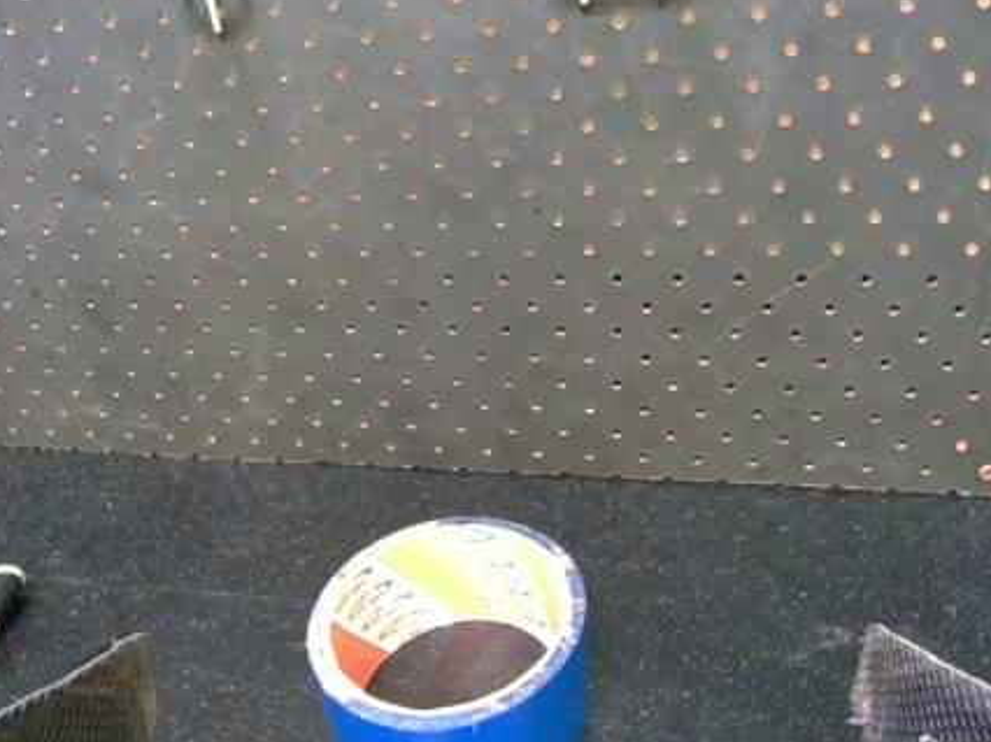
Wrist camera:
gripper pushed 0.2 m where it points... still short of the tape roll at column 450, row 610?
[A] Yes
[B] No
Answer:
[B] No
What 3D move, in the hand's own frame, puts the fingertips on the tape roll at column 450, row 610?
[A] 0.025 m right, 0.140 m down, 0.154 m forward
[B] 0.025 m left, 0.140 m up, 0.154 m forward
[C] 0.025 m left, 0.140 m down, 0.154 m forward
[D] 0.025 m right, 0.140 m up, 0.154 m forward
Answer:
[C] 0.025 m left, 0.140 m down, 0.154 m forward
